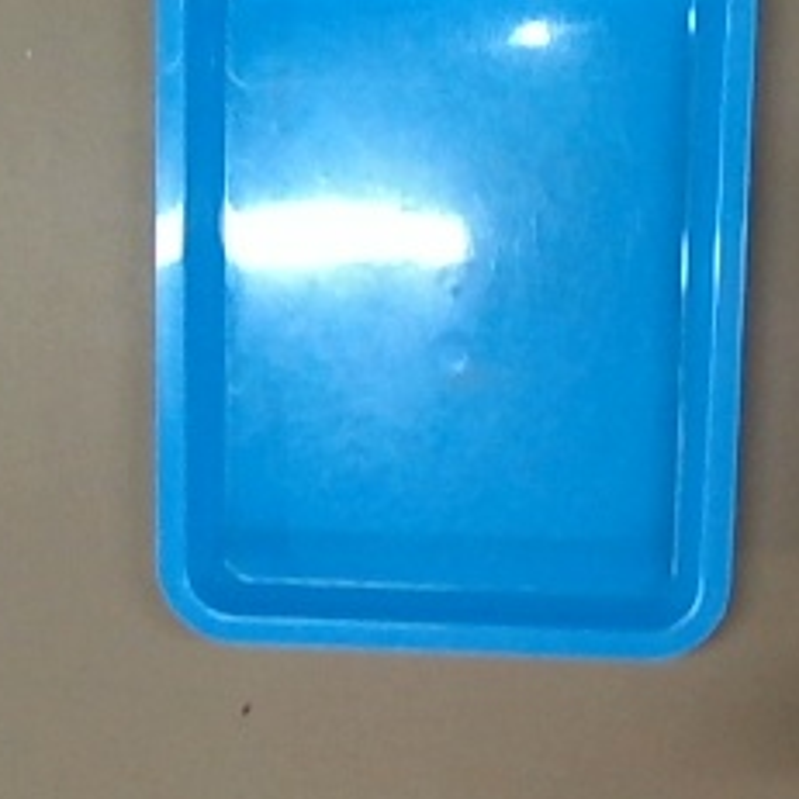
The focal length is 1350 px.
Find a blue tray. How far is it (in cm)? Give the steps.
Location: (454, 126)
Edge pixels: (157, 271), (742, 284)
Size in pixels = sqrt((742 - 157)^2 + (284 - 271)^2) = 585 px
True size: about 26.2 cm
Depth = focal length * true size / size in pixels = 1350 * 26.2 / 585 = 60.5 cm
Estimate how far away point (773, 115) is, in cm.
61.2
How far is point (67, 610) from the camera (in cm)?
65.1
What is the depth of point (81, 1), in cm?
61.3
